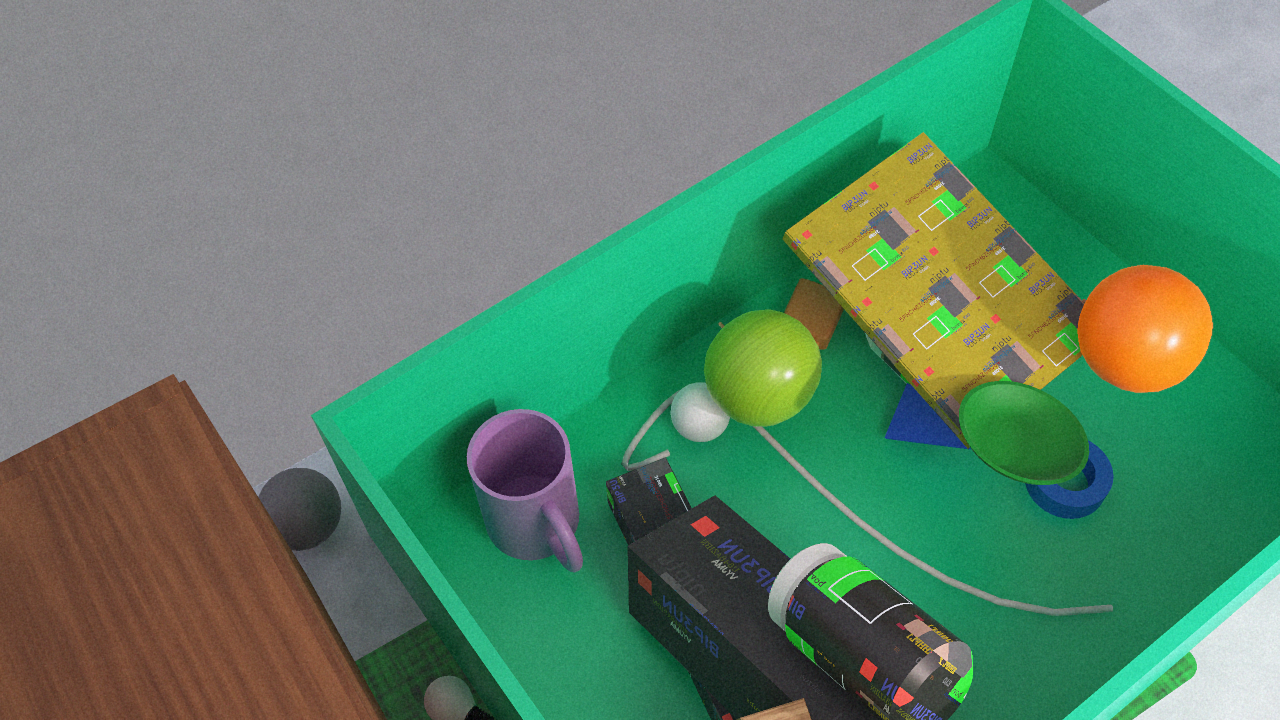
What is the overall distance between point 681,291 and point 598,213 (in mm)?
1248

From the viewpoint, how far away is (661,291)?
903 millimetres

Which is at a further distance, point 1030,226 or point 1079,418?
point 1030,226

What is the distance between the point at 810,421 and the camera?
943mm

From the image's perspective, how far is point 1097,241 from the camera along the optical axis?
3.356 ft

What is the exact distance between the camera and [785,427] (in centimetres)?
94.1

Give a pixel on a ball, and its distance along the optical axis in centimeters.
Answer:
(697, 414), 90.4 centimeters

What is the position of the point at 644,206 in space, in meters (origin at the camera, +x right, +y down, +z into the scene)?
(0.008, -0.256, 2.156)

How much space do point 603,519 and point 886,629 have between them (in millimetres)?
278

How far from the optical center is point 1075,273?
3.304 ft

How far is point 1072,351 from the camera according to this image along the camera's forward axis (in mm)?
850

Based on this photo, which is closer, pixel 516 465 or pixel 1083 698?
pixel 1083 698

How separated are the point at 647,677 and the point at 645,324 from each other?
246 millimetres

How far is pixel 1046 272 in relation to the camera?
869 mm

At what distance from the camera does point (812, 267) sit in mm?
865

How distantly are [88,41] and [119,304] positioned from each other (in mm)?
619

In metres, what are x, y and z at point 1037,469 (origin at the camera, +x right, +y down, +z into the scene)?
(0.247, 0.068, 0.802)

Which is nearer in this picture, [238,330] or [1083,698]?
[1083,698]

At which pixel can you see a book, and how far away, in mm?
(940, 280), 862 mm
